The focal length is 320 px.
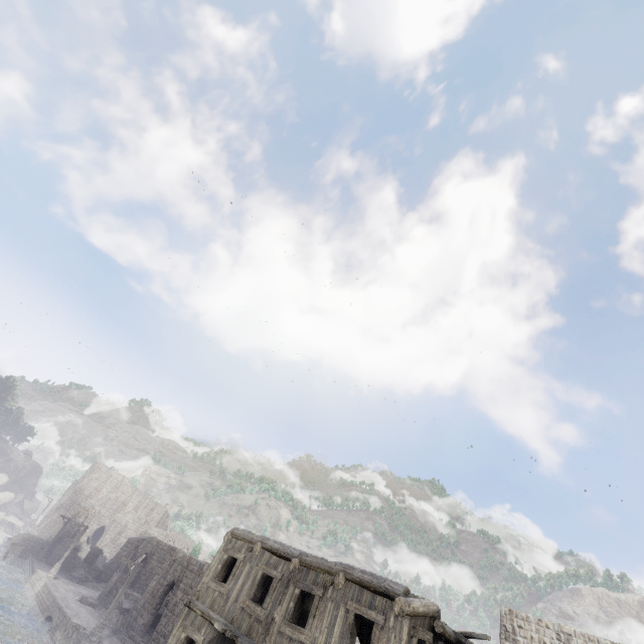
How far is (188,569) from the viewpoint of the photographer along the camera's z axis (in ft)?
96.3

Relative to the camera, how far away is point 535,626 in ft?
63.1

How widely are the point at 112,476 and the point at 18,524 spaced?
106 feet

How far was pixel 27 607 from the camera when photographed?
2856 centimetres

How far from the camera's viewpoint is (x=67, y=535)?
45.0 meters

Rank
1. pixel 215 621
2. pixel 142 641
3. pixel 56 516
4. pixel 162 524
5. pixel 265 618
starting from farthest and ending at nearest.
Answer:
pixel 162 524
pixel 56 516
pixel 142 641
pixel 215 621
pixel 265 618

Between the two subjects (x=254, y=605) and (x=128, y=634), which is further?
(x=128, y=634)

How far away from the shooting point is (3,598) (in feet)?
93.4

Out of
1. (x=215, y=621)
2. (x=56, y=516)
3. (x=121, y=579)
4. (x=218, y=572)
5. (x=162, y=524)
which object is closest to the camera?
(x=215, y=621)

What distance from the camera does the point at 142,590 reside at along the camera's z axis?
45.1 m

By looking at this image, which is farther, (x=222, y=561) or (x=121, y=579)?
(x=121, y=579)

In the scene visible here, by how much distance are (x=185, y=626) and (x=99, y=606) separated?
2998cm

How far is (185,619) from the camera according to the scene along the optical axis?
12.9 m

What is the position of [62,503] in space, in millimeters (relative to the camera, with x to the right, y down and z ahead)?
(-47552, 33333, 59094)

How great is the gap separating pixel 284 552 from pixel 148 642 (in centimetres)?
2475

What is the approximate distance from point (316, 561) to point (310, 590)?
0.83 metres

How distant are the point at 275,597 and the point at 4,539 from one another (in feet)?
180

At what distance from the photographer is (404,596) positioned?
973cm

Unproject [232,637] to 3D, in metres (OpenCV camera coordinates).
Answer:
(-3.10, 10.97, 11.20)

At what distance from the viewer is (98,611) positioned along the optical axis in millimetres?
29922

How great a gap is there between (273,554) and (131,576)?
2043cm

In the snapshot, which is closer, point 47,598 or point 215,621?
point 215,621

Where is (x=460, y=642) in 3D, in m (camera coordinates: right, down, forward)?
(4.64, 10.74, 10.79)
